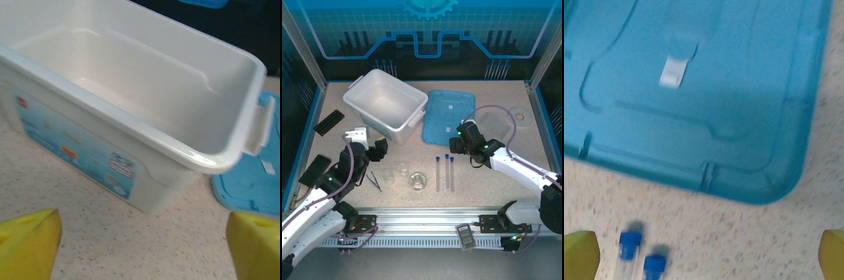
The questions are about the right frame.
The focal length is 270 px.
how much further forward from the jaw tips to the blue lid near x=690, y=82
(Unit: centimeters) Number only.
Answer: 16.7
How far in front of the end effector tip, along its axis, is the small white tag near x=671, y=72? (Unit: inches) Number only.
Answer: 6.9
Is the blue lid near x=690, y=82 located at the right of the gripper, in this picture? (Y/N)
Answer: N
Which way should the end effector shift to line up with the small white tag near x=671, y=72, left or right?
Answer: left
